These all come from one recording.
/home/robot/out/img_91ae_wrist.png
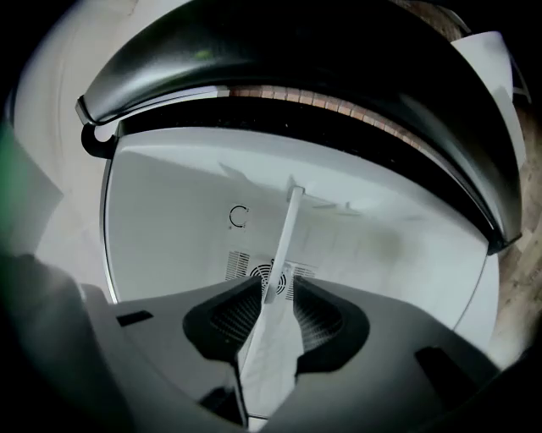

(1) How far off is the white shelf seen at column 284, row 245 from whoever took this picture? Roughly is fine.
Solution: About 87mm from the camera.
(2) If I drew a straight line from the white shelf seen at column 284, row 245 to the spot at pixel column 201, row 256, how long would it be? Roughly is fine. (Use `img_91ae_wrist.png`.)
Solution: Approximately 257mm.
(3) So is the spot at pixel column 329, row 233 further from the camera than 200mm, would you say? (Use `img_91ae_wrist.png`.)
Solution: Yes.
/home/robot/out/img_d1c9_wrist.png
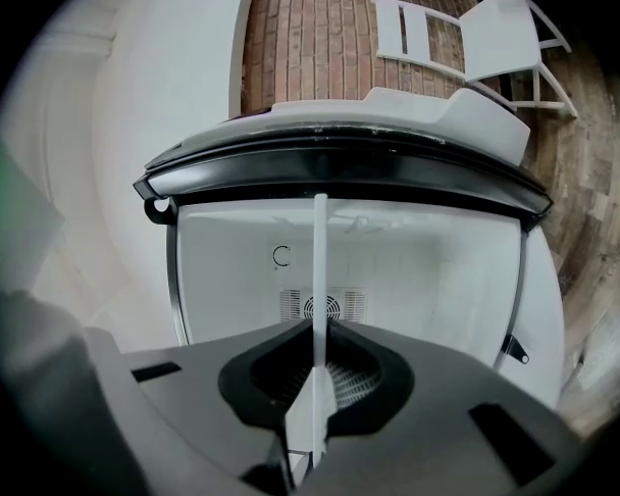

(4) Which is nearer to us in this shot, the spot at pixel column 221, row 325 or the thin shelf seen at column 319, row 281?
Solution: It's the thin shelf seen at column 319, row 281.
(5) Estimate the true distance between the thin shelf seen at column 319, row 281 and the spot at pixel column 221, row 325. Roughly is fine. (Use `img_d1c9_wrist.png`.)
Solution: I get 193mm.
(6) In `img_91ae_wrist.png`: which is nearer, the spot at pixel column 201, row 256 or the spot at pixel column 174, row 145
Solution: The spot at pixel column 174, row 145 is closer to the camera.
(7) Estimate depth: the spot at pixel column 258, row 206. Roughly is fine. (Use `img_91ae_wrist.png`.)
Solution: Its depth is about 252mm.
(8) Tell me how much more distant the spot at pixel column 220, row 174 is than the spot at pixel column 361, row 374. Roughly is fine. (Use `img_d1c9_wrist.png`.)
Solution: The spot at pixel column 220, row 174 sits 36mm further back.
